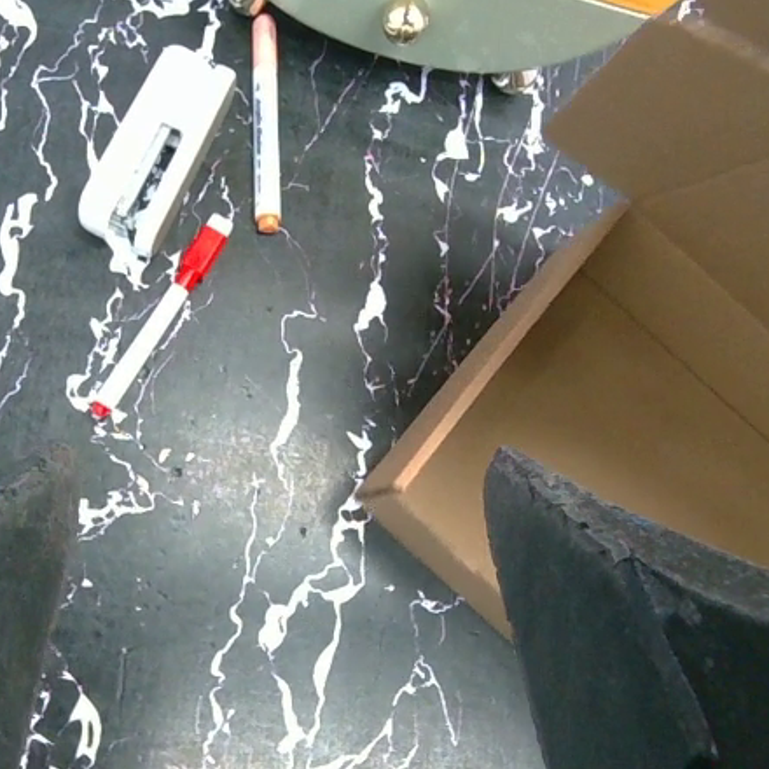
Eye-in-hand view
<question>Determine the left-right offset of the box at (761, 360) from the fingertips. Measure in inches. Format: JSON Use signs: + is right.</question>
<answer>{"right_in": 8.9}</answer>
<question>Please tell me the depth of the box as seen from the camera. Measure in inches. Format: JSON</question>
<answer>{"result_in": 14.1}</answer>
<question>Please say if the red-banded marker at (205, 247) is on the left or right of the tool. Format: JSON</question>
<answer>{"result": "left"}</answer>
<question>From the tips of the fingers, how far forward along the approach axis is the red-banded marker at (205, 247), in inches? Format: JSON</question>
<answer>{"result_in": 7.6}</answer>
